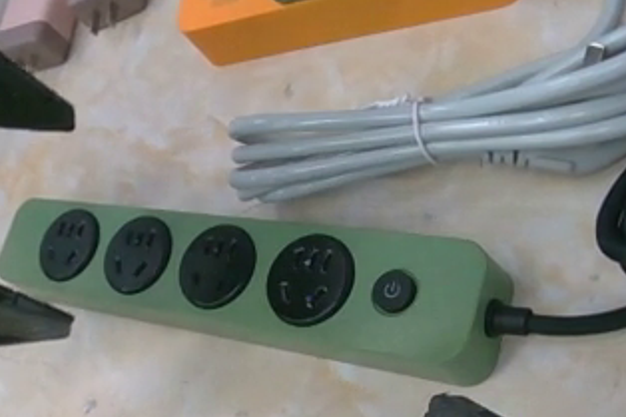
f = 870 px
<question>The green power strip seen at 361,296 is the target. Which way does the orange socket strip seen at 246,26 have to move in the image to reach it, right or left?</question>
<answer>right</answer>
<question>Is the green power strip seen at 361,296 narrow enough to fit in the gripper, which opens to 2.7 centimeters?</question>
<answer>no</answer>
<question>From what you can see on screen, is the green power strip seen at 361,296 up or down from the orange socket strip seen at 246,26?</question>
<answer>down</answer>
